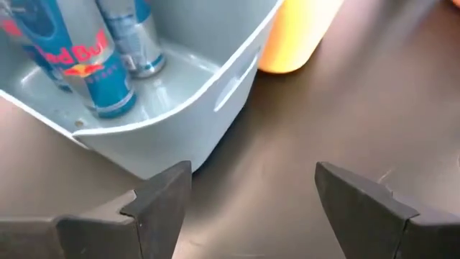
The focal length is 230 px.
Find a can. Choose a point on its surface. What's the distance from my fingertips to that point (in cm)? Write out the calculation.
Where the fingertips would meet: pixel (253, 172), depth ~ 11.0 cm
Can: pixel (61, 24), depth ~ 16.3 cm
Forward = object depth - fingertip depth = 16.3 - 11.0 = 5.3 cm
Right of the fingertips ~ -13.1 cm
Down from the fingertips ~ -9.5 cm
Straight-line distance = sqrt(forward**2 + right**2 + down**2) = sqrt(5.3**2 + (-13.1)**2 + (-9.5)**2) = 17.0 cm
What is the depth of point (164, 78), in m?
0.28
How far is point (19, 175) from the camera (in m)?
0.21
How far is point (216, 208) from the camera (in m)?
0.20
